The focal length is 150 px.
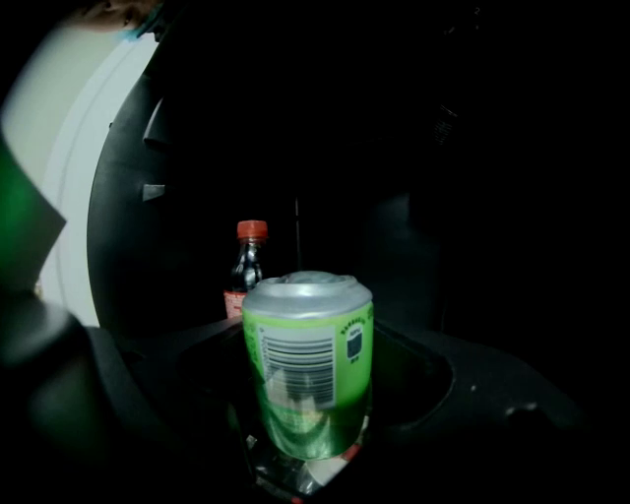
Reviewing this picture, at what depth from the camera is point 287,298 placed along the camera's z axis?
5.9 centimetres

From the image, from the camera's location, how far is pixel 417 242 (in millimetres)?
214

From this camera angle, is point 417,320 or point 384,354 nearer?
point 384,354

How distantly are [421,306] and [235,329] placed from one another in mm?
276

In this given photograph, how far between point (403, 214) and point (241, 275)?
25.1cm

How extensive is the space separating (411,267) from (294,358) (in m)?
0.241

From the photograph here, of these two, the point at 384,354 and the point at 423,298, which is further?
the point at 423,298

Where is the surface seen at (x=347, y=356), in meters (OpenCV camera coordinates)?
(0.015, 0.048, 0.055)

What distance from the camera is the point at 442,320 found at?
7.40 inches

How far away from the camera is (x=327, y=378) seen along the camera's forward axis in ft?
0.170

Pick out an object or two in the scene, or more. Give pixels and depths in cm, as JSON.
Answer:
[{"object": "cola bottle", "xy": [247, 271], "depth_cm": 12.9}, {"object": "dark fridge", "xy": [413, 198], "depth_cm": 21.4}, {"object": "green drink can", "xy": [307, 359], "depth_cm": 5.2}]

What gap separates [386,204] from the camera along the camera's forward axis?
234 millimetres

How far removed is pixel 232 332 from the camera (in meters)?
0.060

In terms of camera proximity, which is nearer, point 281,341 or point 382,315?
point 281,341

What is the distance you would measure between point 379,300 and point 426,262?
10.4 centimetres

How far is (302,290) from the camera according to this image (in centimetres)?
6.0

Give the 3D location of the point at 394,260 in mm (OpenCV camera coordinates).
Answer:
(138, 23, 233)

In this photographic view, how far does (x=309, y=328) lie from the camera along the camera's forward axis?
5.2 cm
